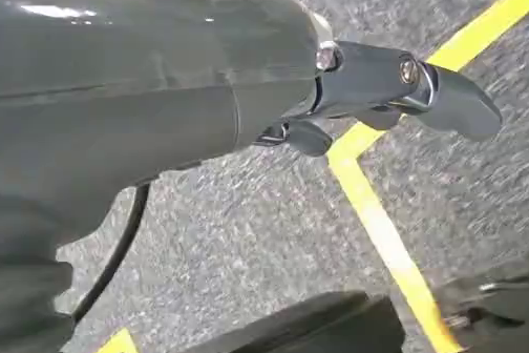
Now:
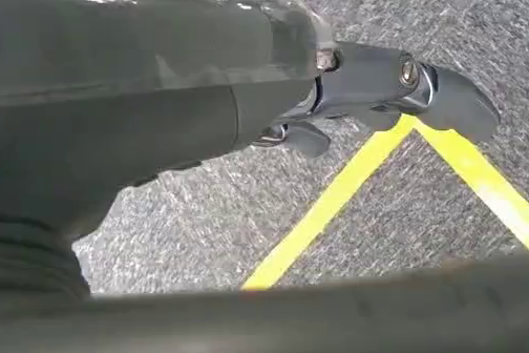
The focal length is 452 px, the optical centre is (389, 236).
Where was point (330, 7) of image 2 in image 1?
out of view
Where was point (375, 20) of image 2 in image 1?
out of view
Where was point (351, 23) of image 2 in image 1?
out of view
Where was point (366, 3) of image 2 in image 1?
out of view
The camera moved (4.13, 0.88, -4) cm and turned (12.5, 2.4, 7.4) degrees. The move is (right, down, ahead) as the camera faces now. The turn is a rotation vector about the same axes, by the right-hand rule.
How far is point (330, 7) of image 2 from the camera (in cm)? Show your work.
Match in image 1: out of view, so can't triangulate
Estimated depth: about 72.9 cm
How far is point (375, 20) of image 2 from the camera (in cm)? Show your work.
Match in image 1: out of view, so can't triangulate
Estimated depth: about 69.9 cm
